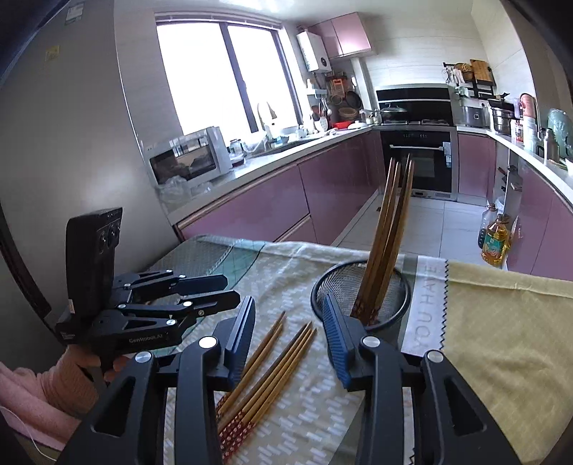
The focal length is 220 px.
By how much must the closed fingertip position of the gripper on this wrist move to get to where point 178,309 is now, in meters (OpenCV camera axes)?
(-0.086, 0.012, 0.023)

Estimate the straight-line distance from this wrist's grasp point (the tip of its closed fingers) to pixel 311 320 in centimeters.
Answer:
17.0

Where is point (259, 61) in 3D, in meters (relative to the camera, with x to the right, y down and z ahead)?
(-0.270, -1.800, 1.542)

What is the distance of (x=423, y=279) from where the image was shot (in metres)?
0.271

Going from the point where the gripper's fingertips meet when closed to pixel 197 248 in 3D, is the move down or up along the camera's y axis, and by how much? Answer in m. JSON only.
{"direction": "up", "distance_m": 0.034}

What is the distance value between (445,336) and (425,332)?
0.090 feet

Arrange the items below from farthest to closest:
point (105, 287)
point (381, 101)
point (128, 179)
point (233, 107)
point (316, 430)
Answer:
1. point (381, 101)
2. point (233, 107)
3. point (128, 179)
4. point (316, 430)
5. point (105, 287)

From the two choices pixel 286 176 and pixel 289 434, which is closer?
pixel 289 434

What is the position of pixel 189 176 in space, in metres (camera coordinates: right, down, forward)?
(-0.426, -0.306, 0.849)

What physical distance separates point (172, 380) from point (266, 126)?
1.747 metres

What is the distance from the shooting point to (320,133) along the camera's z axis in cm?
197.0

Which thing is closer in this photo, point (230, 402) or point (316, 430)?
point (316, 430)

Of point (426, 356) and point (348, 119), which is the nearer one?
point (426, 356)

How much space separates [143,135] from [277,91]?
1469 millimetres

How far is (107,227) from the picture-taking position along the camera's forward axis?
0.133 meters

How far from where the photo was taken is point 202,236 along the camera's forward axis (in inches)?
23.33

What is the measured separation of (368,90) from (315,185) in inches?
73.10

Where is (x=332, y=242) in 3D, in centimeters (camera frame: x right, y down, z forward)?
(32.2, -3.8, 156.8)

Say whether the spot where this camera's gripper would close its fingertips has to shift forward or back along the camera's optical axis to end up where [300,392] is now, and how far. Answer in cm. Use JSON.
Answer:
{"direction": "forward", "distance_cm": 7.1}

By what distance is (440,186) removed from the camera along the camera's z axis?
5.833ft

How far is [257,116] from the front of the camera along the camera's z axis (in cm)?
165.4

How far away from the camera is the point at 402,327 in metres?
0.230

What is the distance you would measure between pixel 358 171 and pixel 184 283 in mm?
1868

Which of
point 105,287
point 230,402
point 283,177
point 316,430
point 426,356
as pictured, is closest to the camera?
point 426,356

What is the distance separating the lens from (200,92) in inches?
47.56

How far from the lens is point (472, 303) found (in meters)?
0.209

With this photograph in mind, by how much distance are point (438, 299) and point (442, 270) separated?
0.053m
